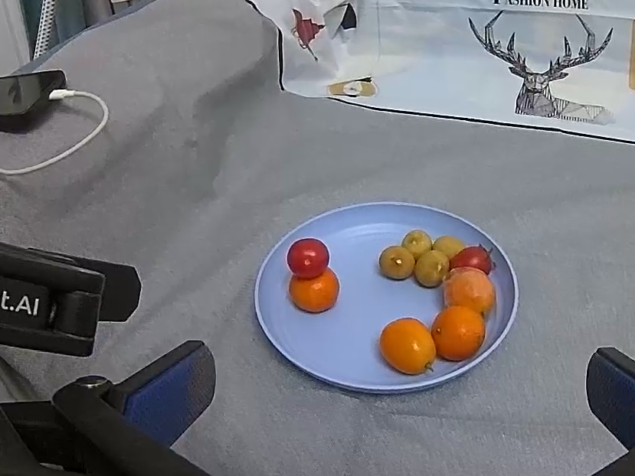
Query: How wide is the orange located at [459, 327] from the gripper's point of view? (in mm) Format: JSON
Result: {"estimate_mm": 35}
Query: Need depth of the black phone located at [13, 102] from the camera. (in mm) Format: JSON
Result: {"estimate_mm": 372}
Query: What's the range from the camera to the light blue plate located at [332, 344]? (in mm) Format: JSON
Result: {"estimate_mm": 402}
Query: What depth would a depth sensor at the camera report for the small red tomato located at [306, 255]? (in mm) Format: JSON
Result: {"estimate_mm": 402}
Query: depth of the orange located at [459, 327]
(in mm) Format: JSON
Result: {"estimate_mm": 378}
